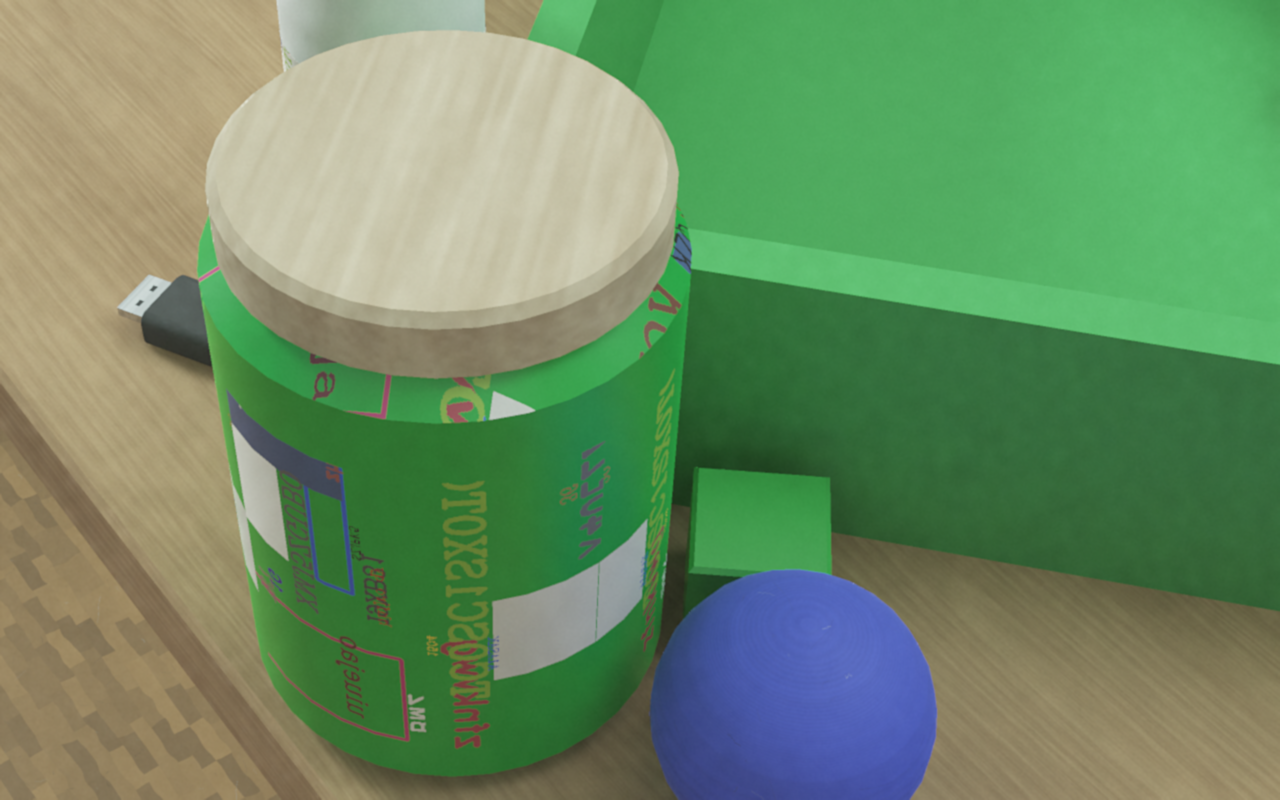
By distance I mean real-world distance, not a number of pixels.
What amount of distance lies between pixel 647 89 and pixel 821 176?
0.063m

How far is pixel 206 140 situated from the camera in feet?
1.763

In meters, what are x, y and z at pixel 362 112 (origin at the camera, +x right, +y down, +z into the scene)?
(-0.050, -0.051, 0.336)

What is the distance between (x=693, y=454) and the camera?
0.434m

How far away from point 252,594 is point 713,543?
97 mm

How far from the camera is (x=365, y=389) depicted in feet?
1.021

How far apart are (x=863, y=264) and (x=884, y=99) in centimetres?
17.6

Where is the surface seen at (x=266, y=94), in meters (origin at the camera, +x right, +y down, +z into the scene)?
(-0.067, -0.055, 0.338)

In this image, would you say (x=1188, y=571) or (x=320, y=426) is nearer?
(x=320, y=426)

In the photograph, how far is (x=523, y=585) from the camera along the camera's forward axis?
0.345 metres

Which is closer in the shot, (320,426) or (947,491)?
(320,426)

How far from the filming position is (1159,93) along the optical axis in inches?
22.41

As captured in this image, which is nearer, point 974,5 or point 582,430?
point 582,430

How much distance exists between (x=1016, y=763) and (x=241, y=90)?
30.3 cm

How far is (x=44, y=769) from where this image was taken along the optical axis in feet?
3.746

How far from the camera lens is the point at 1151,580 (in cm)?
43.4

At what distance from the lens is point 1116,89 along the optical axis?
22.43 inches
